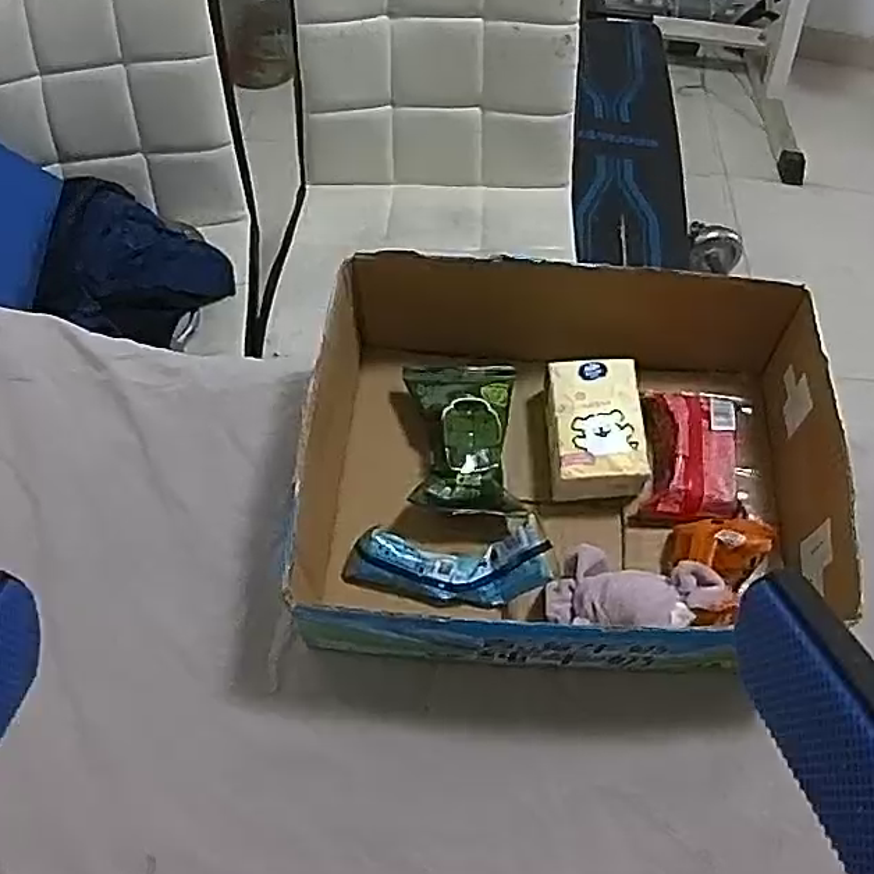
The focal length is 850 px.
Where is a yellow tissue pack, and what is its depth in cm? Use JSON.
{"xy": [593, 427], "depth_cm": 56.2}
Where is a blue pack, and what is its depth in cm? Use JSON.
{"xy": [447, 564], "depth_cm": 52.9}
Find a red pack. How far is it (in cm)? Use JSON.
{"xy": [693, 453], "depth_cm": 55.6}
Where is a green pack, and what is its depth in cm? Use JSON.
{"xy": [461, 434], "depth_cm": 56.4}
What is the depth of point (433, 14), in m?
1.072
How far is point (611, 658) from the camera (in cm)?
47.2
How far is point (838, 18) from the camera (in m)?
2.006
